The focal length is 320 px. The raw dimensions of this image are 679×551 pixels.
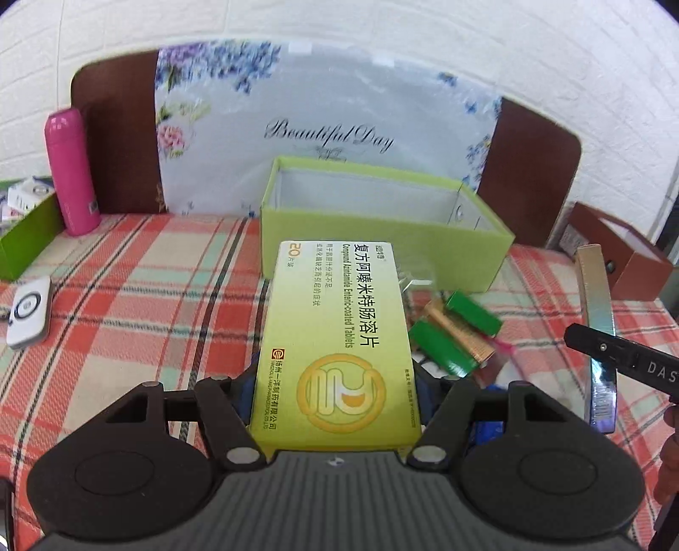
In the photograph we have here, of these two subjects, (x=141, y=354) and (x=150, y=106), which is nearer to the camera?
(x=141, y=354)

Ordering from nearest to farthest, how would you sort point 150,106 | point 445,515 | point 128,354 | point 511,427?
point 445,515
point 511,427
point 128,354
point 150,106

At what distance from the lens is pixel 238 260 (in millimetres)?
354

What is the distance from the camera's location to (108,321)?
254mm

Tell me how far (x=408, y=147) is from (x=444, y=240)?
0.571 feet

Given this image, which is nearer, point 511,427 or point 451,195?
point 511,427

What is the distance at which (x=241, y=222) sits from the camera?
424mm

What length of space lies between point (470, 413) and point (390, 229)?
24.2 centimetres

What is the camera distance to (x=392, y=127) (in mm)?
385

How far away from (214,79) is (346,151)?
0.206m

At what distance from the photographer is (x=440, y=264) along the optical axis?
1.092ft

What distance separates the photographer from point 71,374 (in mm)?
201

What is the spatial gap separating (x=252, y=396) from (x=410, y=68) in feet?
1.368

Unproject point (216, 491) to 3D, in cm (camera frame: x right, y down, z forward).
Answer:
(-2.3, 3.9, 4.8)

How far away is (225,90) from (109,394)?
368mm

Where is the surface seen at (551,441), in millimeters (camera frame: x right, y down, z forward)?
(51, 36, 55)

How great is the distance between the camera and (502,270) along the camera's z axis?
426mm

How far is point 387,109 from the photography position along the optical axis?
0.368 meters

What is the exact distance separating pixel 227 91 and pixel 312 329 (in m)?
0.357

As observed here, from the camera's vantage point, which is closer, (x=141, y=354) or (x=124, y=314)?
(x=141, y=354)

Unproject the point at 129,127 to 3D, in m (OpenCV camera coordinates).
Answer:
(-0.293, -0.227, 0.335)

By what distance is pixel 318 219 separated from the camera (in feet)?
0.945

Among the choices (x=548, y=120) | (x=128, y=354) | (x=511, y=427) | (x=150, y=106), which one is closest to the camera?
(x=511, y=427)
